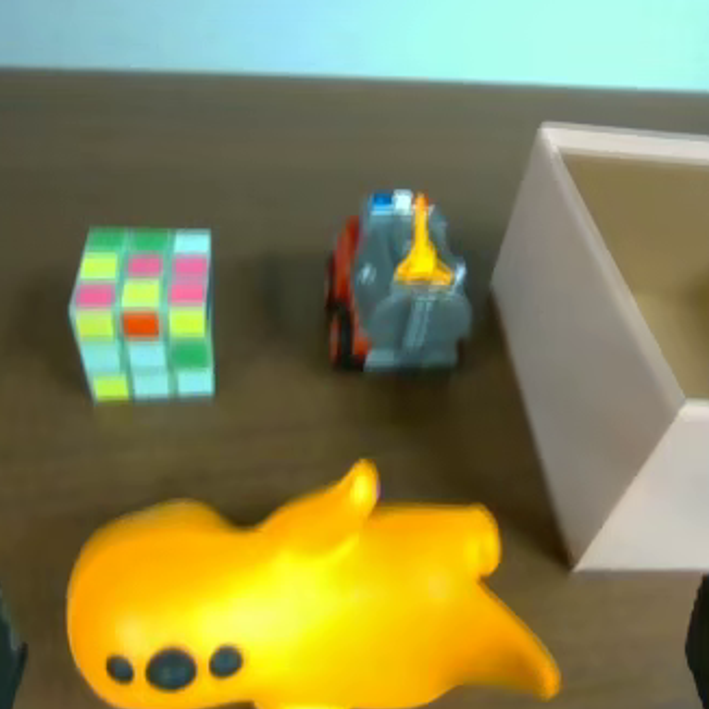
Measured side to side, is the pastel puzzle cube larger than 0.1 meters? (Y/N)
N
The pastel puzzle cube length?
0.076 meters
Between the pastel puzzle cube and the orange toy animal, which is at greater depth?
the pastel puzzle cube
